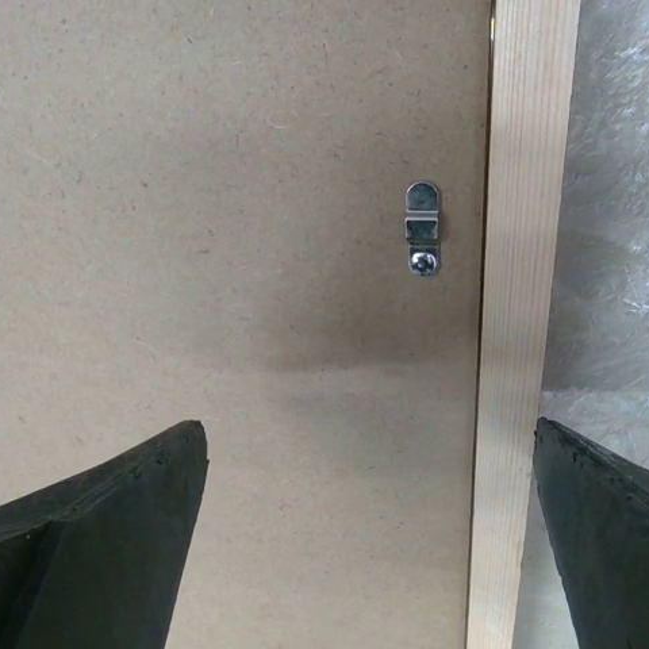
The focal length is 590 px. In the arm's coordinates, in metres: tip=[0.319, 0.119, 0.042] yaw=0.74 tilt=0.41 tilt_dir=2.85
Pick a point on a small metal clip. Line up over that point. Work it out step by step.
Small metal clip: pixel (422, 195)
Spot straight below the gripper: (388, 384)
Offset right in the image: about 0.008 m
Offset up in the image: about 0.056 m
Image right, in the arm's axes = (cos(yaw), sin(yaw)) = (cos(0.74), sin(0.74)) = (0.738, 0.674)
Image up, in the arm's axes = (-sin(yaw), cos(yaw)) = (-0.674, 0.738)
Move = offset right * image right + offset up * image up = 0.008 * (0.738, 0.674) + 0.056 * (-0.674, 0.738) = (-0.032, 0.047) m
New position = tip + move = (0.319, 0.119) + (-0.032, 0.047) = (0.287, 0.166) m
Distance to move = sqrt((-0.032)^2 + 0.047^2) = 0.057 m
Lined up already (within 0.02 m)? 0.057 >= 0.02, so no
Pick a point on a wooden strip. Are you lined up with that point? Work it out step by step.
Wooden strip: pixel (534, 46)
Spot straight below the gripper: (388, 384)
Offset right in the image: about 0.031 m
Offset up in the image: about 0.088 m
Image right, in the arm's axes = (cos(yaw), sin(yaw)) = (cos(0.74), sin(0.74)) = (0.738, 0.674)
Image up, in the arm's axes = (-sin(yaw), cos(yaw)) = (-0.674, 0.738)
Move = offset right * image right + offset up * image up = 0.031 * (0.738, 0.674) + 0.088 * (-0.674, 0.738) = (-0.036, 0.086) m
New position = tip + move = (0.319, 0.119) + (-0.036, 0.086) = (0.283, 0.205) m
Distance to move = sqrt((-0.036)^2 + 0.086^2) = 0.093 m
Lined up (within 0.02 m)? 0.093 >= 0.02, so no
